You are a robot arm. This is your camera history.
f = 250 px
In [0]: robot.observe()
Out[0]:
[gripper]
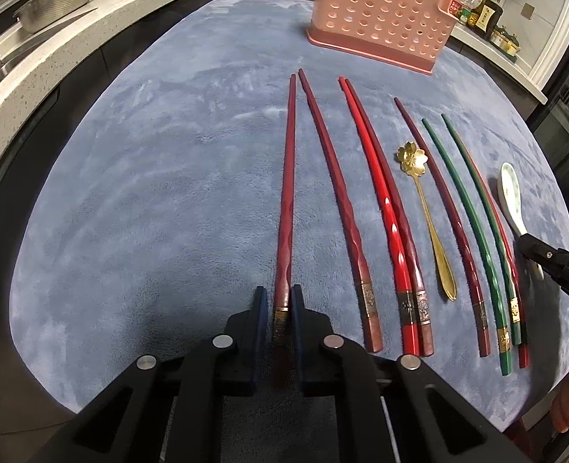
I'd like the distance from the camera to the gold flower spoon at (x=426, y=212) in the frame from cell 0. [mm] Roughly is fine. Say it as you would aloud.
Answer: one hundred fifty-eight millimetres
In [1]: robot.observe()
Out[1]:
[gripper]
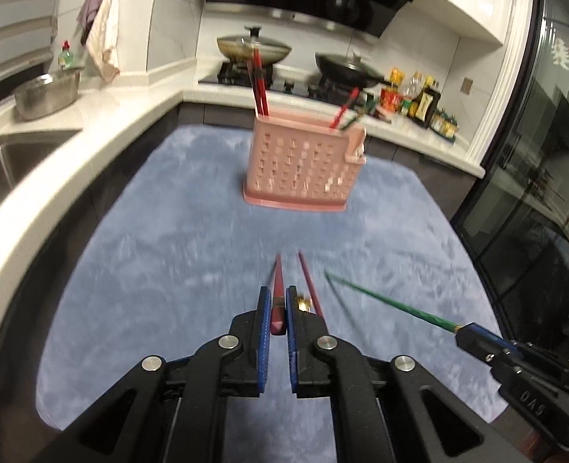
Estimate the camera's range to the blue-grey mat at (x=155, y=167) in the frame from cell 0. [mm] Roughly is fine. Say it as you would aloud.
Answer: one hundred forty-eight millimetres
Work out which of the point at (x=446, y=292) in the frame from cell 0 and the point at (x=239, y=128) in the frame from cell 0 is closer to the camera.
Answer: the point at (x=446, y=292) in the frame from cell 0
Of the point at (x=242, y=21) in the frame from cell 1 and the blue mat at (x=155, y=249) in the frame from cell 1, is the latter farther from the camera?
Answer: no
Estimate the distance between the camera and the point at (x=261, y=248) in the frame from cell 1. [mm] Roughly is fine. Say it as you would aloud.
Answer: three hundred forty-seven millimetres
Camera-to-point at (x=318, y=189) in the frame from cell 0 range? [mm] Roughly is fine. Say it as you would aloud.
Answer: one hundred fifty-four millimetres
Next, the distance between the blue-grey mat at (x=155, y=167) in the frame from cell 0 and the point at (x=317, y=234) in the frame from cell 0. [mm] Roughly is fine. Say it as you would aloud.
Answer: one hundred thirteen millimetres
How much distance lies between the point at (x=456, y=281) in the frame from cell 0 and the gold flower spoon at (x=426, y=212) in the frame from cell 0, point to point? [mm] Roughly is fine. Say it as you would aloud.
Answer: fifty-three millimetres
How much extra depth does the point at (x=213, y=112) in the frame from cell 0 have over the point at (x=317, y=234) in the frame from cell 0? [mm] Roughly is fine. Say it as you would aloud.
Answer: thirty-three millimetres
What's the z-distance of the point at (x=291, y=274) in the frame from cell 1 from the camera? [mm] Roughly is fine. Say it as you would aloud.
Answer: three hundred twenty-seven millimetres
